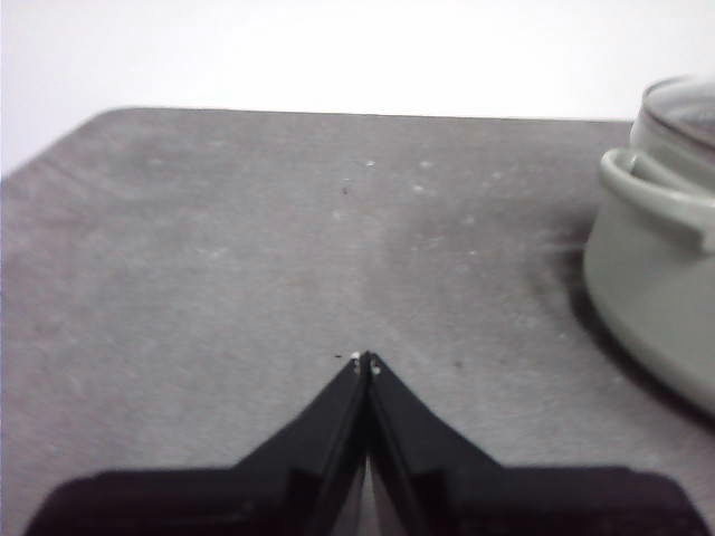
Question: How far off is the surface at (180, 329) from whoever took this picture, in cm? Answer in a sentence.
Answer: The distance between the lens and the surface at (180, 329) is 32.8 cm.

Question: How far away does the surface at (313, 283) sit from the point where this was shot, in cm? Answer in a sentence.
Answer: The surface at (313, 283) is at a depth of 38.0 cm.

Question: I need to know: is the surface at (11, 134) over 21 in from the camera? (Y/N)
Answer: Y

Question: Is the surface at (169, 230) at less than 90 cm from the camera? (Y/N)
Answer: Y

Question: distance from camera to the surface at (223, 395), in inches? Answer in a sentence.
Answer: The estimated depth of the surface at (223, 395) from the camera is 11.1 in.

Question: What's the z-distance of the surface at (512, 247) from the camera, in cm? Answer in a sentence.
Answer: The surface at (512, 247) sits 44.0 cm from the camera.

